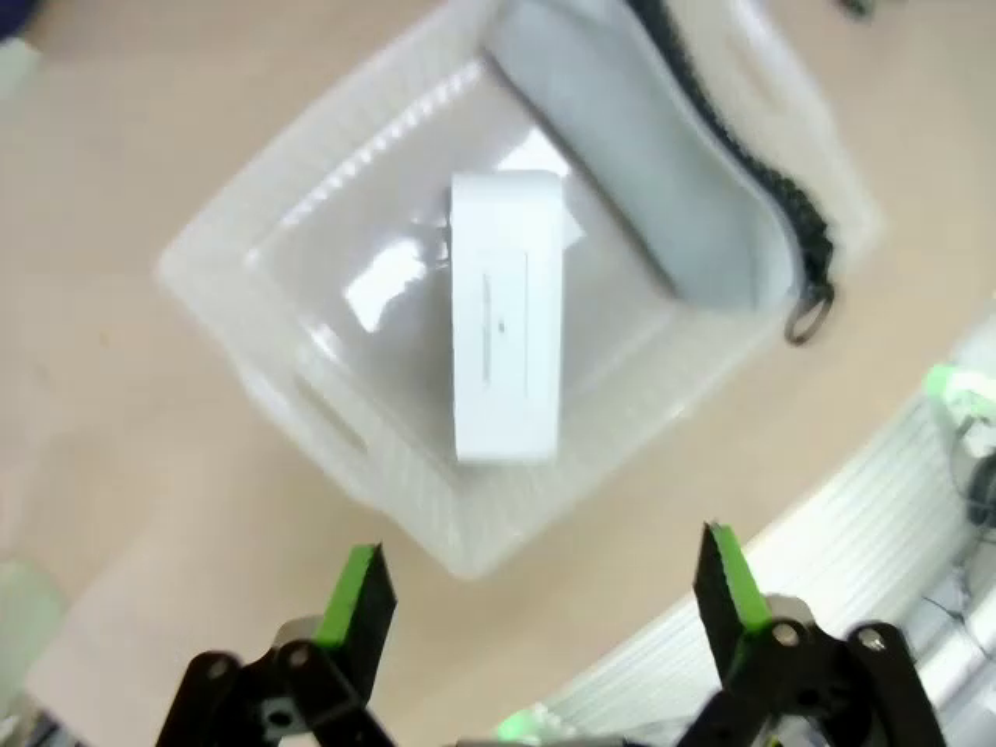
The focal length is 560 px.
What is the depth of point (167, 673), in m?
0.350
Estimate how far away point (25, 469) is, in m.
0.291
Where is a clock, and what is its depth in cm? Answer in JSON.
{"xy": [506, 310], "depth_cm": 23.1}
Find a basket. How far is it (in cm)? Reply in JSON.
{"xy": [234, 294], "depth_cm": 25.2}
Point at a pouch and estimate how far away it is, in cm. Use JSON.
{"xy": [652, 170], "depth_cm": 24.5}
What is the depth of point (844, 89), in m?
0.299
